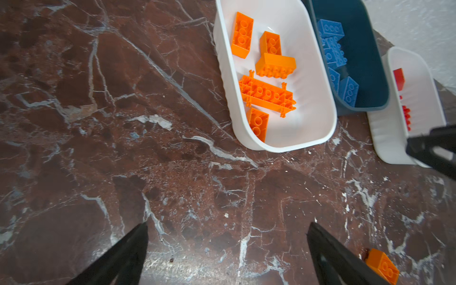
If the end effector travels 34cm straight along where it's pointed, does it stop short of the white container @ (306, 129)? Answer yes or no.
no

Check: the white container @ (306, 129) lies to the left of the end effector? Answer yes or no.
no

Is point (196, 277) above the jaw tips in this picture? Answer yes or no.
No.

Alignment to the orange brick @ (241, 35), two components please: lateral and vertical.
I'd say 2.7cm to the right and 11.7cm up.

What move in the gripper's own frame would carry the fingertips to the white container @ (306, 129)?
Move the gripper 14.4cm to the right, 2.1cm down and 20.0cm forward.

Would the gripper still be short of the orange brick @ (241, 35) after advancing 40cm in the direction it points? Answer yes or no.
no

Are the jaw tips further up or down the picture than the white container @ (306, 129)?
In the picture, the jaw tips appear further down.

